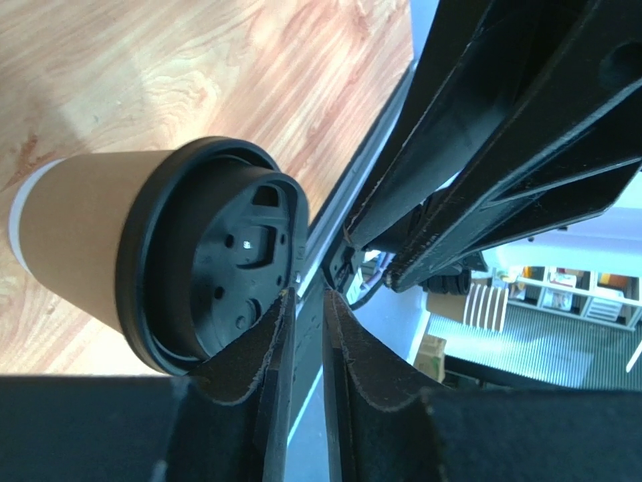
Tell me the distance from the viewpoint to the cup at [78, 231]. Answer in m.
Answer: The distance between the lens and the cup at [78, 231] is 0.139 m.
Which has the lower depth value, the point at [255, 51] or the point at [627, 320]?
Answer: Looking at the point at [255, 51] and the point at [627, 320], the camera sits closer to the point at [255, 51].
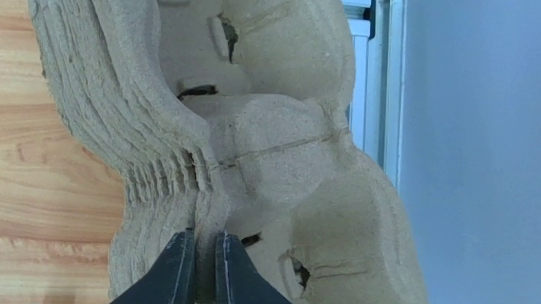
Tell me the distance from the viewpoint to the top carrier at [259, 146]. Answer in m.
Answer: The distance between the lens and the top carrier at [259, 146] is 0.164 m.
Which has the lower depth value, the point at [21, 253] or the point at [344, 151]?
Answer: Looking at the point at [21, 253] and the point at [344, 151], the camera sits closer to the point at [344, 151].
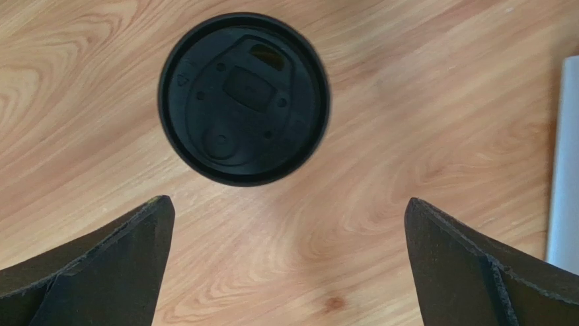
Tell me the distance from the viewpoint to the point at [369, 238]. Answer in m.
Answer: The distance between the lens and the point at [369, 238] is 0.328 m.
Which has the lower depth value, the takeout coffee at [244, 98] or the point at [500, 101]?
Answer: Looking at the takeout coffee at [244, 98] and the point at [500, 101], the camera sits closer to the takeout coffee at [244, 98].
